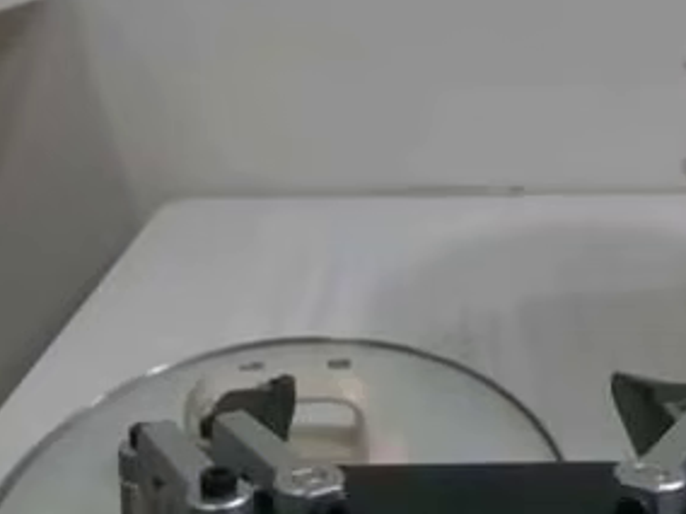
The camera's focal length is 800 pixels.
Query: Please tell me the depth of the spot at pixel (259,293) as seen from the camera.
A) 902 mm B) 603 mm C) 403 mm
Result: B)
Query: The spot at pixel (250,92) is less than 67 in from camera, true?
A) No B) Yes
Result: B)
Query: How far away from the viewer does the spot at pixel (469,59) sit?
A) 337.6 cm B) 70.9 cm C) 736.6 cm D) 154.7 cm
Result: B)
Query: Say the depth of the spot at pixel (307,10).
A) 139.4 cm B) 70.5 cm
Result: B)
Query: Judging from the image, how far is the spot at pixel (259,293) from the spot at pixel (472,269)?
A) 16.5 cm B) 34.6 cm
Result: A)
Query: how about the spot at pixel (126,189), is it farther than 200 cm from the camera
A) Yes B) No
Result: B)
